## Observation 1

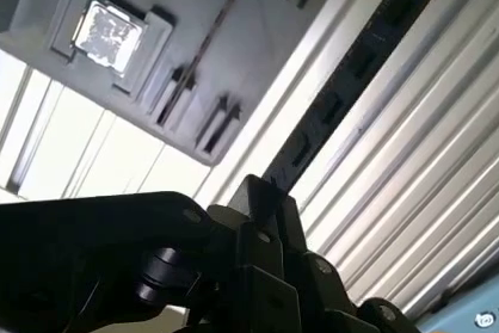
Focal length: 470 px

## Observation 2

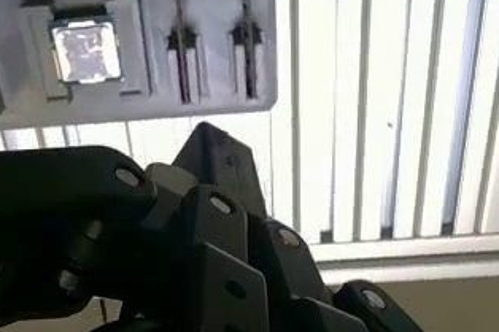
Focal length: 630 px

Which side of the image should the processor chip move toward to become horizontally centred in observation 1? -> right
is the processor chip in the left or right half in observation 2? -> left
